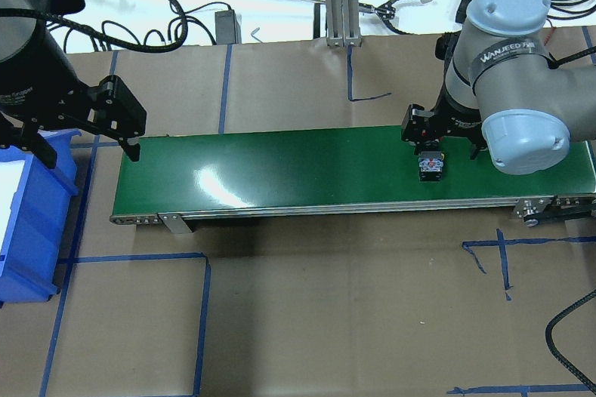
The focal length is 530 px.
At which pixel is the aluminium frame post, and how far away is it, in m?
(341, 2), 0.975 m
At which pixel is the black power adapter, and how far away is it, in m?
(227, 26), 1.212 m
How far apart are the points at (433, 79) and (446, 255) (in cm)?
37.7
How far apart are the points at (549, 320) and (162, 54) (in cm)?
90.3
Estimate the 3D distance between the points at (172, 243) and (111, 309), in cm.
14.7
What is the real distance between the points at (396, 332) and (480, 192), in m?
0.257
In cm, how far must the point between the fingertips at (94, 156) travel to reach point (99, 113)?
7.3
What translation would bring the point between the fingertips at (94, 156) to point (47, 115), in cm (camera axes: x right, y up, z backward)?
-0.5, 2.3, 8.2
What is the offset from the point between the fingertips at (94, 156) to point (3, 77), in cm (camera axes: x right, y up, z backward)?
0.3, 3.2, 15.9
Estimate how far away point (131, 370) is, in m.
0.821
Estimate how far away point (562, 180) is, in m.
0.835
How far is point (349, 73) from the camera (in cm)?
104.1
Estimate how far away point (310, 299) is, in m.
0.850
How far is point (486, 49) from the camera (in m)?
0.531
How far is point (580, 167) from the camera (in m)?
0.842
